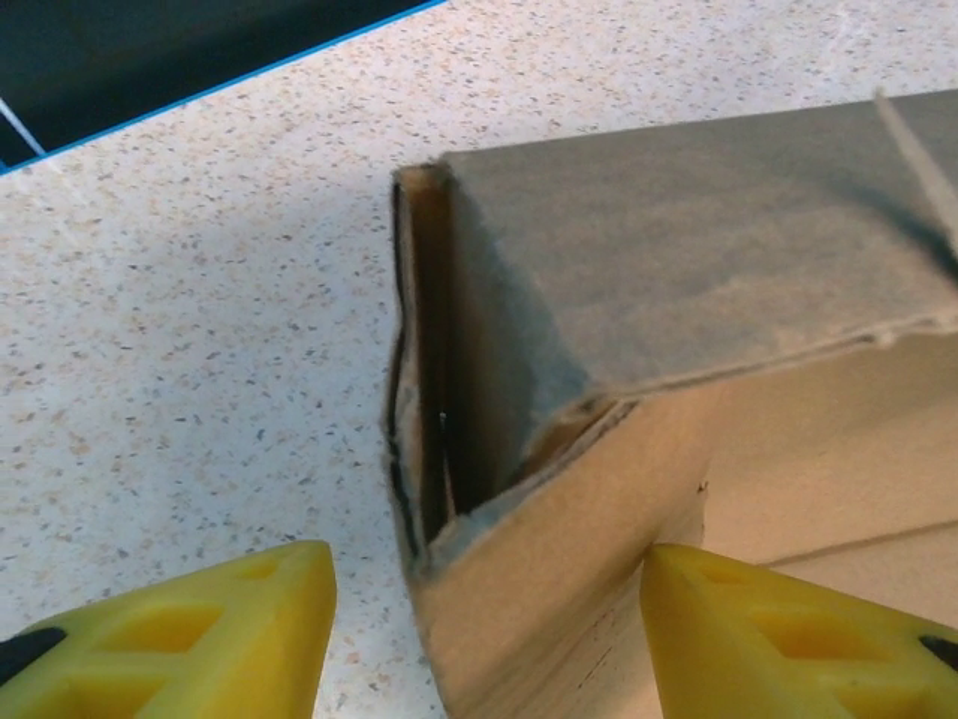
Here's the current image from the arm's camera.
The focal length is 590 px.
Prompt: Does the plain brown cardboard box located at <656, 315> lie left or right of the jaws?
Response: Right

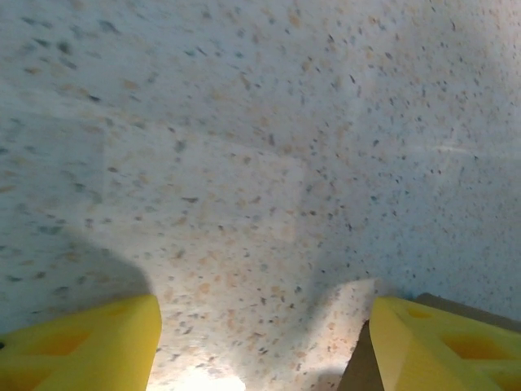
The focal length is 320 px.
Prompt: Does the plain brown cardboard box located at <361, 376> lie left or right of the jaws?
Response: Right

